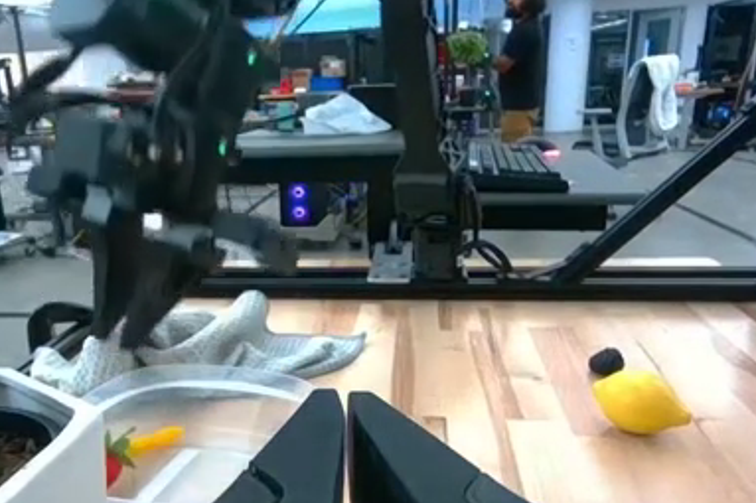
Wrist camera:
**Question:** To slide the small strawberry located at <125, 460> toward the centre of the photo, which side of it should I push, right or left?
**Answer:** left

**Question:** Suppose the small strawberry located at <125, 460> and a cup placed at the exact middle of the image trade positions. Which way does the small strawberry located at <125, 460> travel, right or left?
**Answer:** right

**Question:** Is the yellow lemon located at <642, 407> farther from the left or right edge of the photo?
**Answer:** left

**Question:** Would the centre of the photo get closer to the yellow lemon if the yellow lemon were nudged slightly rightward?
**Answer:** no

